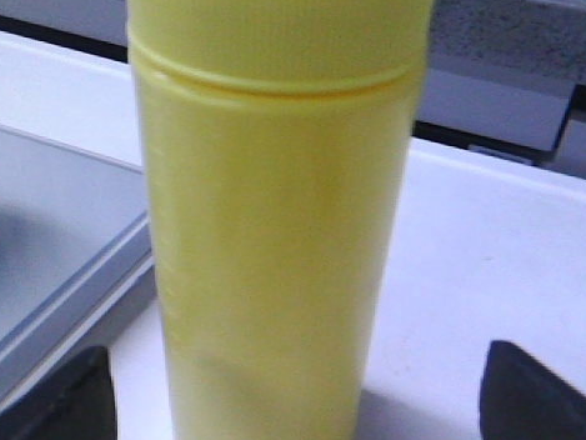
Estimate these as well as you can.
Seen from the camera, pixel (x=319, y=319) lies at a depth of 14 cm.
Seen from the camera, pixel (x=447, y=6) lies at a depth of 34 cm.
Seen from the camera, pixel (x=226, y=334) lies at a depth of 15 cm.
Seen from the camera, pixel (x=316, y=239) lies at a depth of 13 cm.
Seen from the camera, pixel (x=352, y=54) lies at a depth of 11 cm.
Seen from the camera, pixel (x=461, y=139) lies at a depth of 39 cm.
